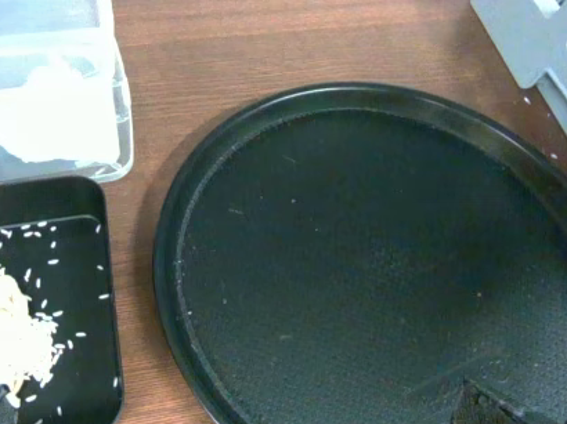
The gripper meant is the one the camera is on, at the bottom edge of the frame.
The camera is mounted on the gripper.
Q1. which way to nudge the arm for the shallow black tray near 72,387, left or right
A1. Left.

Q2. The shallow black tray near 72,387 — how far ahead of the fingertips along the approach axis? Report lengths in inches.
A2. Roughly 6.2 inches.

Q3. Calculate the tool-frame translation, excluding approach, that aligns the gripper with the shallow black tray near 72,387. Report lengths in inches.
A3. 4.3 inches to the left and 5.6 inches down.

